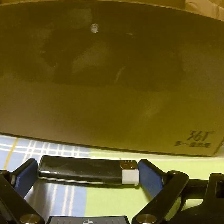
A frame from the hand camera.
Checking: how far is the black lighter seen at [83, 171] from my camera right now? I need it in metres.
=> 0.138 m or so.
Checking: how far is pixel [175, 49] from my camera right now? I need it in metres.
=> 0.114 m or so.
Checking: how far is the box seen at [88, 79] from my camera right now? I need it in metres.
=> 0.132 m or so.
